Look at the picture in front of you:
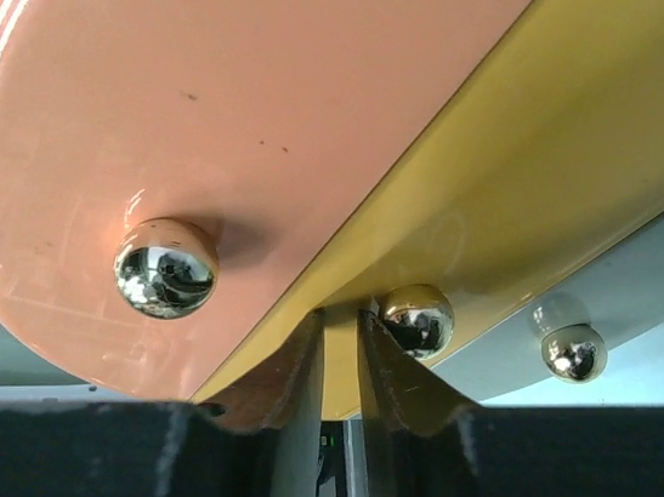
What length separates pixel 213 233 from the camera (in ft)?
0.36

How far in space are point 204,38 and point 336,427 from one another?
36.4 centimetres

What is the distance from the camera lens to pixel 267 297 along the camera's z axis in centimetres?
13.0

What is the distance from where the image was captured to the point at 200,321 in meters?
0.14

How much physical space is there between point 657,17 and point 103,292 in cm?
13.4

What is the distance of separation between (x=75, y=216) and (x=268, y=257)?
0.04m

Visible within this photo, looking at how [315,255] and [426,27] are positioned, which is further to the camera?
[315,255]

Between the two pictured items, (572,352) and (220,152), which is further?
(572,352)

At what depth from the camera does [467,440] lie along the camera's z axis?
0.03 m

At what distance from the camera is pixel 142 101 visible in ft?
0.28

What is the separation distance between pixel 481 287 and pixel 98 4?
0.11 metres

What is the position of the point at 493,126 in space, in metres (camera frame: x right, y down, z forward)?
(0.033, -0.025, 0.095)

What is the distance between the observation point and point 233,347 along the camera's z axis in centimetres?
14.7

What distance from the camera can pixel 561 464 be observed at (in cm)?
3.1

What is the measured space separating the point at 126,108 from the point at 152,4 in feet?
0.06

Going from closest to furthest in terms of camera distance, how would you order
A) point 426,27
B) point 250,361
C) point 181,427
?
point 181,427
point 426,27
point 250,361

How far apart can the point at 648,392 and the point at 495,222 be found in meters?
0.14

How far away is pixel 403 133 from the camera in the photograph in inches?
3.77

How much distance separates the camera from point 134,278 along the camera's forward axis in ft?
0.32

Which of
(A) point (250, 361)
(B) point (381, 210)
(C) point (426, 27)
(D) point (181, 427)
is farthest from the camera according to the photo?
(A) point (250, 361)

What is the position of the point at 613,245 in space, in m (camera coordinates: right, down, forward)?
(0.080, -0.001, 0.132)

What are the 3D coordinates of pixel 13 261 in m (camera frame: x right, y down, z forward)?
(-0.075, 0.003, 0.113)

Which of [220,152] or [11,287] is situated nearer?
[220,152]
